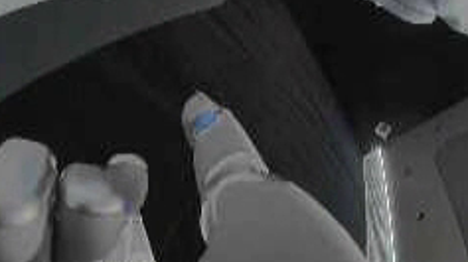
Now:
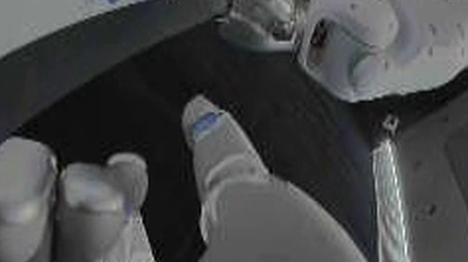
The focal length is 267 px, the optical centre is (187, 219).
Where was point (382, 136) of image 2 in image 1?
[374, 142]
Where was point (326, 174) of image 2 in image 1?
[316, 174]
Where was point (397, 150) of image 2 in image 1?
[388, 157]
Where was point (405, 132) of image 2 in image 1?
[397, 140]
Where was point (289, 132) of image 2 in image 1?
[279, 131]
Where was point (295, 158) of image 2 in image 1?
[284, 156]
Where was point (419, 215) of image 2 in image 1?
[407, 220]
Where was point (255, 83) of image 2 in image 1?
[247, 80]
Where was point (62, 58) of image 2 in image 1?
[45, 32]
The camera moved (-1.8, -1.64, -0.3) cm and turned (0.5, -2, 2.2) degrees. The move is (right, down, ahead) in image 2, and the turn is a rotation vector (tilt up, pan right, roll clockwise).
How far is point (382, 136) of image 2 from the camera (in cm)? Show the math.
Same point in image 1: (374, 142)
Lens distortion: too large to triangulate
Depth by eye ≈ 241.4 cm
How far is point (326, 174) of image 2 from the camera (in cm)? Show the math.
Same point in image 1: (316, 174)
Lens distortion: too large to triangulate
Depth by eye ≈ 156.8 cm
